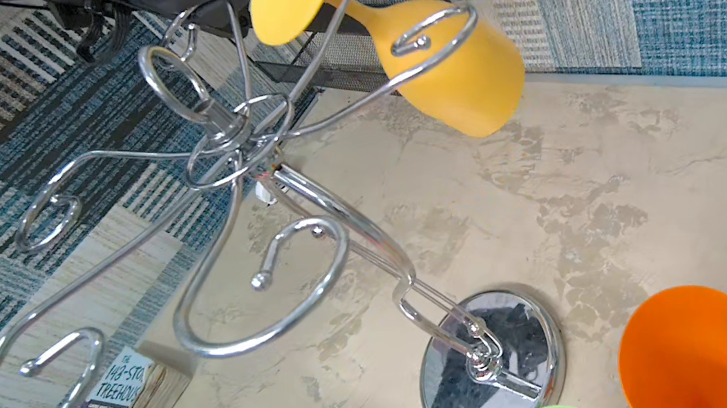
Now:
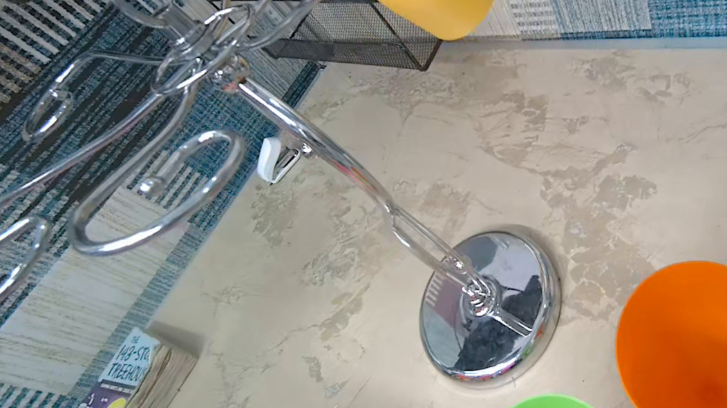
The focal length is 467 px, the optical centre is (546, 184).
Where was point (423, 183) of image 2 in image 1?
[422, 207]
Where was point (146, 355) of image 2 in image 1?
[139, 375]
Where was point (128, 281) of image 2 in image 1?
[117, 299]
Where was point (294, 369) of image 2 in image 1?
[291, 389]
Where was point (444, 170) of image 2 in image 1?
[442, 195]
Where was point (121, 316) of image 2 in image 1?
[109, 335]
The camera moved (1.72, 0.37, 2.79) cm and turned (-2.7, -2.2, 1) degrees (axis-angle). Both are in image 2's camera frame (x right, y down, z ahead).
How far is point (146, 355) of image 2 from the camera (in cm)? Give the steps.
Match in image 1: (139, 375)
Lens distortion: small, but non-square pixels can throw off triangulation
Depth: about 56.8 cm
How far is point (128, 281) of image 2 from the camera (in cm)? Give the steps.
Match in image 1: (117, 299)
Lens distortion: small, but non-square pixels can throw off triangulation
Depth: about 68.5 cm
